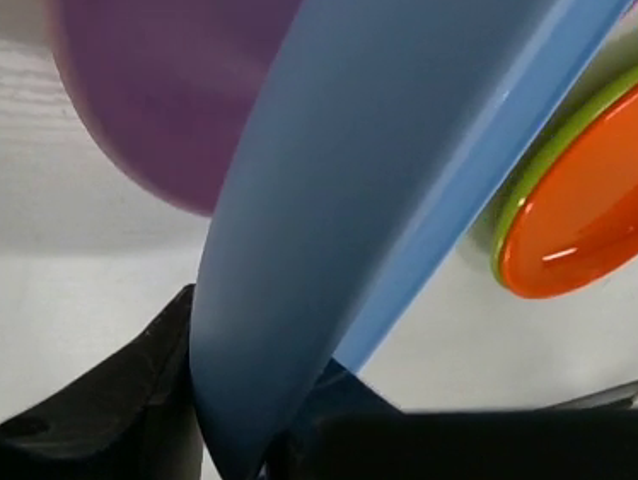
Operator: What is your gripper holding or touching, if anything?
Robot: The gripper is holding a blue dish that looks like a plate.
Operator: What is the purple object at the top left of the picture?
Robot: A round purple plate or dish.
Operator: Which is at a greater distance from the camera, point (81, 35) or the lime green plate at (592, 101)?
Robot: lime green plate at (592, 101)
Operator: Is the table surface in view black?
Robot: No, it's whitish.
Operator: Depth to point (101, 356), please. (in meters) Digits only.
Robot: 0.244
